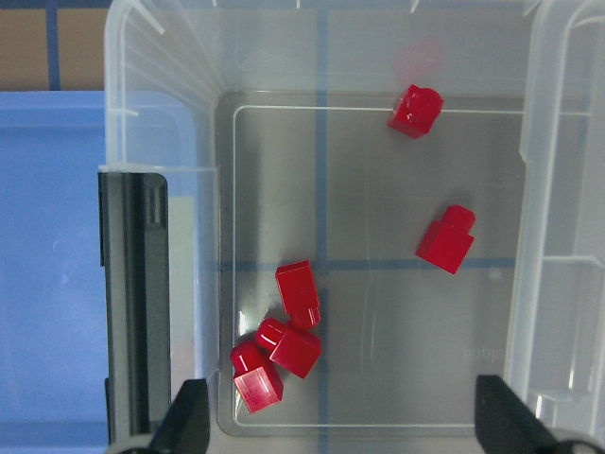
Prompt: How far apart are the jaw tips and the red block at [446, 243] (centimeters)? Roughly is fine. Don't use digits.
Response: twenty-four centimetres

